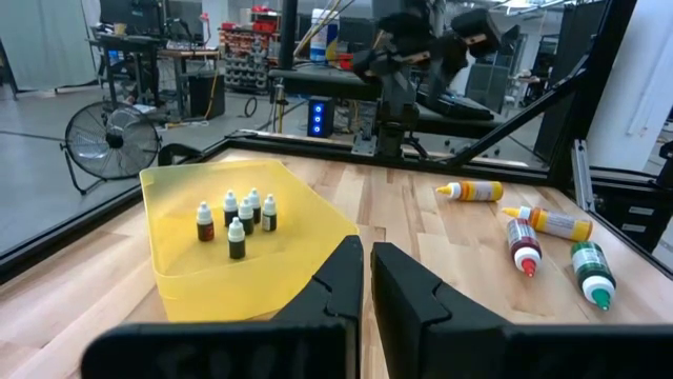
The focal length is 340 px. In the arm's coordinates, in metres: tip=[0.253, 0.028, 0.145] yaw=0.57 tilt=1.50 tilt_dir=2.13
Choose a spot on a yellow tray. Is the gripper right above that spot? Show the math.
Yellow tray: at (206, 276)
Going straight down, the gripper lands: below the picture
Offset right in the picture ≈ -0.115 m
Offset up in the picture ≈ 0.147 m
Picture right, in the arm's axes = (cos(yaw), sin(yaw)) = (cos(0.57), sin(0.57)) = (0.842, 0.540)
Picture up, in the arm's axes = (-sin(yaw), cos(yaw)) = (-0.540, 0.842)
Move = offset right × picture right + offset up × picture up = -0.115 × (0.842, 0.540) + 0.147 × (-0.540, 0.842) = (-0.176, 0.062) m
Target = tip + move = (0.253, 0.028) + (-0.176, 0.062) = (0.077, 0.090) m
Distance to move = √((-0.176)² + 0.062²) = 0.187 m
Lined up (within 0.02 m)? 0.187 ≥ 0.02, so no
